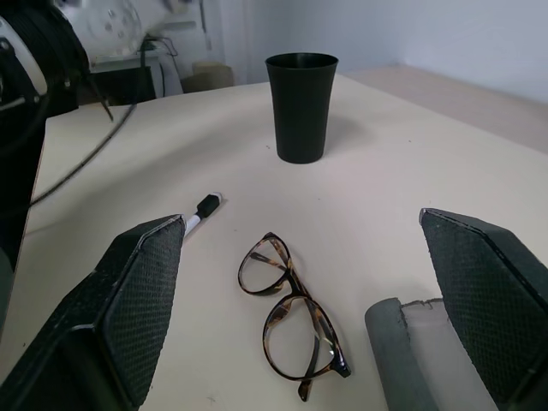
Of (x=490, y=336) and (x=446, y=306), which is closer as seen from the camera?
(x=490, y=336)

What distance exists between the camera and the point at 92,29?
10.76 inches

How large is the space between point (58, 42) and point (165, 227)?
0.254 meters

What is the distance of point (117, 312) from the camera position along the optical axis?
0.198 ft

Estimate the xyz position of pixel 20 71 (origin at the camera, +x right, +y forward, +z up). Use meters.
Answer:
(-0.181, 0.243, 0.097)

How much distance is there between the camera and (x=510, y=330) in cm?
6.4

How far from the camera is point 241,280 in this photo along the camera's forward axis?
266 millimetres

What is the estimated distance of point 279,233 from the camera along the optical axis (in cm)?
30.8

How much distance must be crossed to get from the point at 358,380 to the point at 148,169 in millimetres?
327

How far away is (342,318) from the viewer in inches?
9.20

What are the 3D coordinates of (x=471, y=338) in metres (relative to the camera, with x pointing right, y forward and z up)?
(0.046, 0.077, -0.031)

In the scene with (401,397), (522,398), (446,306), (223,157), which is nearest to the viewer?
(522,398)

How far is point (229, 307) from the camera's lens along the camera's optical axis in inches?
9.65

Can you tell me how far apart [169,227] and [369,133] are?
0.442 metres

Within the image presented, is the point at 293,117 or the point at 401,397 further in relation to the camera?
the point at 293,117

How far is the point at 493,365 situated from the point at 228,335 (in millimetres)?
183

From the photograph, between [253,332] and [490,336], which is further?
[253,332]

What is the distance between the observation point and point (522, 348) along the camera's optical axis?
2.40 inches

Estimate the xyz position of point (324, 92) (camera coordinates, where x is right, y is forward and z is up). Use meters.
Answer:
(0.060, 0.369, 0.122)

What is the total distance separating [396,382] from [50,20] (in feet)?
1.117

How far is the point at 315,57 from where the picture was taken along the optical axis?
1.284ft

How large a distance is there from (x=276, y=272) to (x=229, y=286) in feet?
0.129

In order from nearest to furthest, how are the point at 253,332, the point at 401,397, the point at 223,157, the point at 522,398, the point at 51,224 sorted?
the point at 522,398, the point at 401,397, the point at 253,332, the point at 51,224, the point at 223,157
